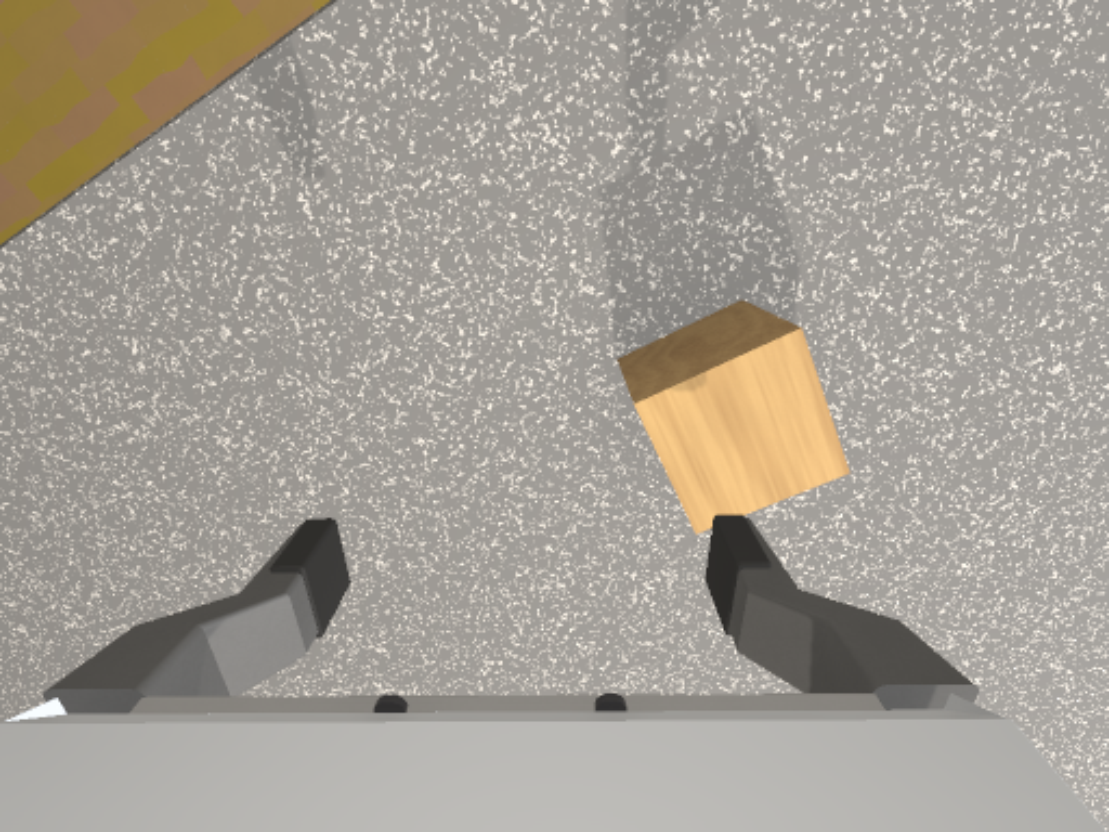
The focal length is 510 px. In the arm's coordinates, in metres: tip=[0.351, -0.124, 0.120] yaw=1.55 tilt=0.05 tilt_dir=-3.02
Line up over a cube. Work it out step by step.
Cube: at (735, 412)
Where the gripper would land: (539, 422)
Gap right in the image: about 0.063 m
Gap up in the image: about 0.025 m
Image right, in the arm's axes = (cos(yaw), sin(yaw)) = (cos(1.55), sin(1.55)) = (0.021, 1.000)
Image up, in the arm's axes = (-sin(yaw), cos(yaw)) = (-1.000, 0.021)
Move = gap right * image right + gap up * image up = 0.063 * (0.021, 1.000) + 0.025 * (-1.000, 0.021) = (-0.024, 0.064) m
Target = tip + move = (0.351, -0.124) + (-0.024, 0.064) = (0.327, -0.060) m
Distance to move = sqrt((-0.024)^2 + 0.064^2) = 0.068 m
Lined up before moving (within 0.02 m)? 0.068 >= 0.02, so no
